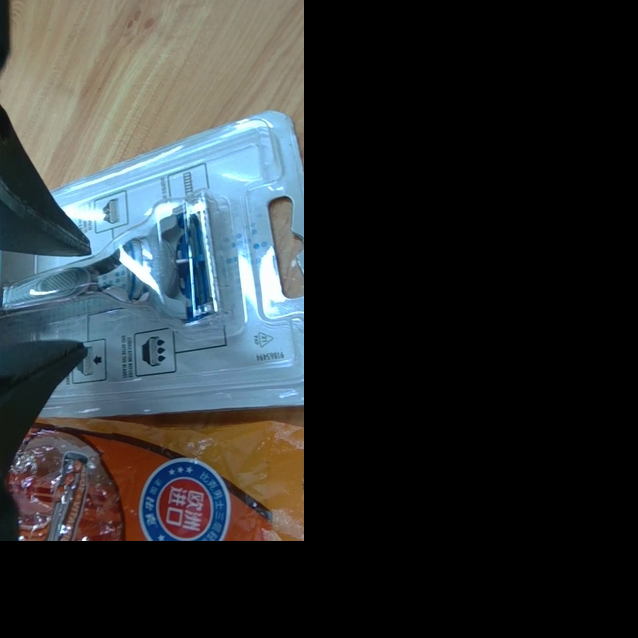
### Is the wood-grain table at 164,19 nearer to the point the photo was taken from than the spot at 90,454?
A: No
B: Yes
A

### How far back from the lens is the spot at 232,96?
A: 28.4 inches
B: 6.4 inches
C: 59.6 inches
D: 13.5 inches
B

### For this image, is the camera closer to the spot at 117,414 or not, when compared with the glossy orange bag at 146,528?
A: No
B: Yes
A

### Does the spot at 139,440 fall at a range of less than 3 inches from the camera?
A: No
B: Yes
A

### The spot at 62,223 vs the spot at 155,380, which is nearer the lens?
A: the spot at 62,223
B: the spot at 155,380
A

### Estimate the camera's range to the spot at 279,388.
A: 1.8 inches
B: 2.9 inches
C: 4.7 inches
C

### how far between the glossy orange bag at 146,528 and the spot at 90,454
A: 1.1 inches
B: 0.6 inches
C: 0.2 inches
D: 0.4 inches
A

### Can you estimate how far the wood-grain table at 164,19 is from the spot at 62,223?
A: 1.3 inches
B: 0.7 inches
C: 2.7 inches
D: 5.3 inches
D

